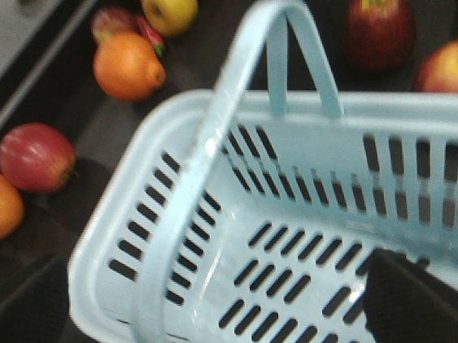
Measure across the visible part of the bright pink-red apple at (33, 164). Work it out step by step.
Physical size: about 9.4 cm
Opposite edges: (25, 190), (47, 125)
Apparent size = sqrt((47 - 25)^2 + (190 - 125)^2) = 69 px
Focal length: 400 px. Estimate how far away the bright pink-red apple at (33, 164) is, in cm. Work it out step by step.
Depth = focal length * physical size / apparent size = 400 * 9.4 / 69 = 54.5 cm
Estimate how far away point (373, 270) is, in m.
0.109
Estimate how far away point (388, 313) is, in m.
0.100
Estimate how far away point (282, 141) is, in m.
0.310
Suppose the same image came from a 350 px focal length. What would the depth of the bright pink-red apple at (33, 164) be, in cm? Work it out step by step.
Depth = focal length * physical size / apparent size = 350 * 9.4 / 69 = 47.7 cm
